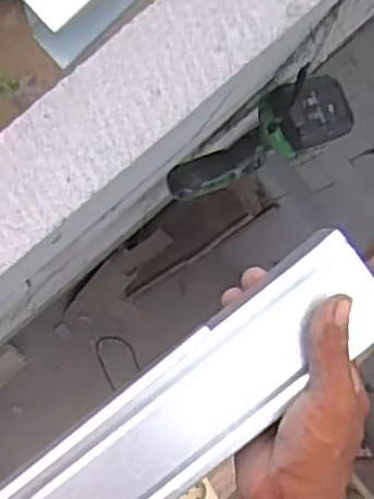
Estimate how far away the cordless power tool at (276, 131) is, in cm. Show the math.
Edges: (165, 182), (345, 92)
Actual span parallel to the image plane: about 26.0 cm
Apparent span = sqrt((345 - 165)^2 + (182 - 92)^2) = 201 px
Focal length: about 730 px
Distance = focal length * actual span / apparent span = 730 * 26.0 / 201 = 94.4 cm
